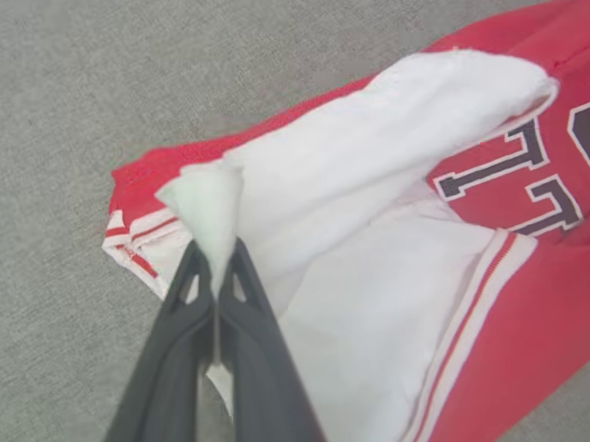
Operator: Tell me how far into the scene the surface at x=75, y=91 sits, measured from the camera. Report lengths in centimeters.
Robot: about 21 centimeters
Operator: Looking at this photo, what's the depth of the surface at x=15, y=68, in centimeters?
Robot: about 22 centimeters
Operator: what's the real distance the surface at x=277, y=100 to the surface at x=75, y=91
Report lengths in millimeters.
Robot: about 111 millimeters
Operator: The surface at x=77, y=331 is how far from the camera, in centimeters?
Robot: about 18 centimeters
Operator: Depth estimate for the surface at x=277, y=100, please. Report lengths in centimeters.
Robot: about 22 centimeters
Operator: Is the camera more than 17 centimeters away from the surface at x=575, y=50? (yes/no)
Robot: yes
